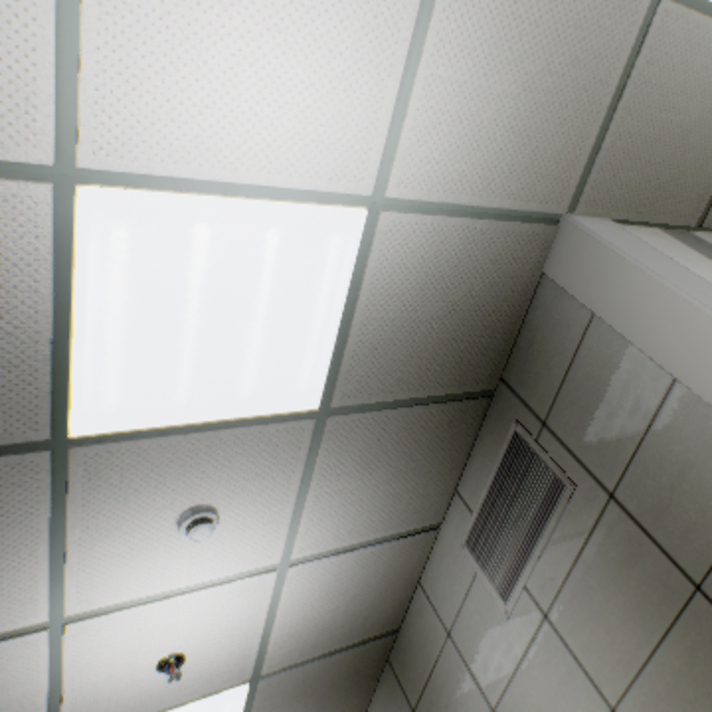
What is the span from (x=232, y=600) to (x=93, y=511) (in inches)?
40.8

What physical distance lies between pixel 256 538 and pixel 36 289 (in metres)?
1.64

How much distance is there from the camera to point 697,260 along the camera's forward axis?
2773 mm

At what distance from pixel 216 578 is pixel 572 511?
174 centimetres

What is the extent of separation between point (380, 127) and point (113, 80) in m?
0.83

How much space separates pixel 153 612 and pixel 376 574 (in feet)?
4.12

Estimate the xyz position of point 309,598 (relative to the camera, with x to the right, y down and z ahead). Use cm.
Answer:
(-22, 134, 370)

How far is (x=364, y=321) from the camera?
267 centimetres

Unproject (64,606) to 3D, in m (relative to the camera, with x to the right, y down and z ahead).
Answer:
(-1.20, 1.04, 2.96)

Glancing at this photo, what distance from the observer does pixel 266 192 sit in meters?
2.17

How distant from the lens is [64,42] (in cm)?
172

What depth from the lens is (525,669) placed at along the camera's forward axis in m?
3.27

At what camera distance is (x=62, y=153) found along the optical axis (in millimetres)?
1879

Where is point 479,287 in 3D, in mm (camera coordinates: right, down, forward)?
(578, -316, 2817)

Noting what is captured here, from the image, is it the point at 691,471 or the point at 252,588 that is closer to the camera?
the point at 691,471

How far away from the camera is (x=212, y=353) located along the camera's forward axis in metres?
2.46

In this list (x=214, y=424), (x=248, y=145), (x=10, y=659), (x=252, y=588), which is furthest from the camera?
(x=252, y=588)

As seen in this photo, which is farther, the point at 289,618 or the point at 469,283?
the point at 289,618

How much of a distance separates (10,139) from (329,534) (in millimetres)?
2360

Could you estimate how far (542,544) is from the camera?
10.1 feet

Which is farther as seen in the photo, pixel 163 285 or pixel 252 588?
pixel 252 588

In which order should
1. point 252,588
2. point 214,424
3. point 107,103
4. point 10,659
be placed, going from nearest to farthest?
point 107,103, point 214,424, point 10,659, point 252,588

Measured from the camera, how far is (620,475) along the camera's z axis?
2.62 metres
